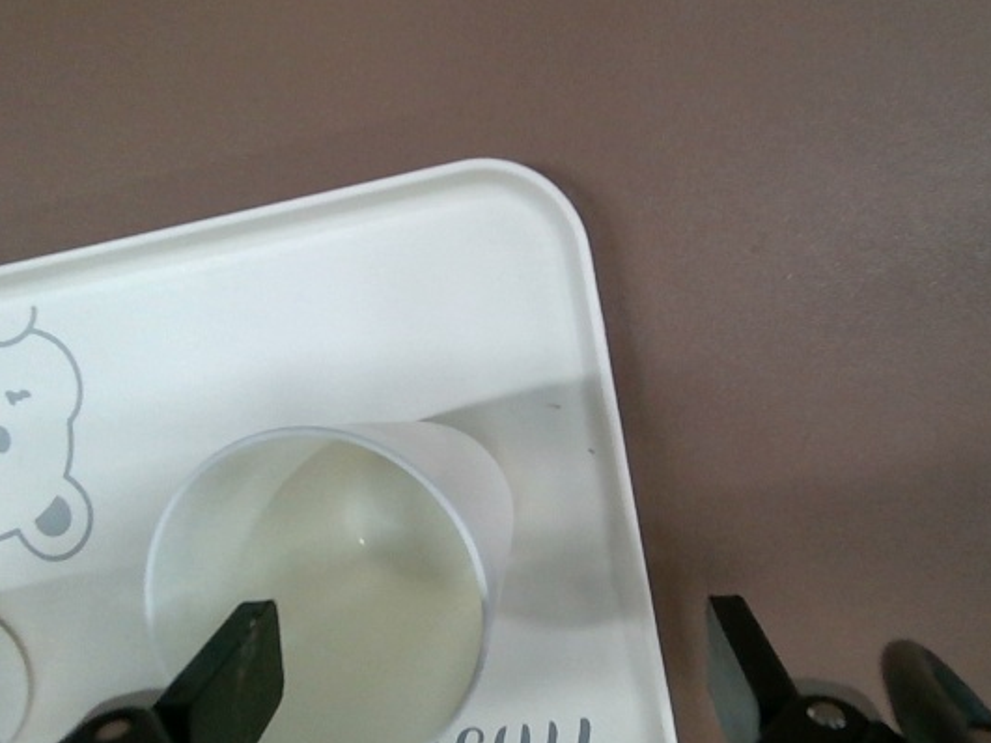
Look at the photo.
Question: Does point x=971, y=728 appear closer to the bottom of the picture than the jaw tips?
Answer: Yes.

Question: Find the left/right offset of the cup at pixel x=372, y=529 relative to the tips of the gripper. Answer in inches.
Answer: Just about 1.7in to the left.

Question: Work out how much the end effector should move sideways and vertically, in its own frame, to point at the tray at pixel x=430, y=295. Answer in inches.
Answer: Move the gripper 0.9in to the left and 2.7in up.

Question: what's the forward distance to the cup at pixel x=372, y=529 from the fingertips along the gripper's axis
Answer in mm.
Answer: Roughly 71mm ahead of the tips.

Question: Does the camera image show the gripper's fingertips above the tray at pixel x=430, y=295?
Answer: No.

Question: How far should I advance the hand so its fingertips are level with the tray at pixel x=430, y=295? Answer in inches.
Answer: 2.9in in the pointing direction.

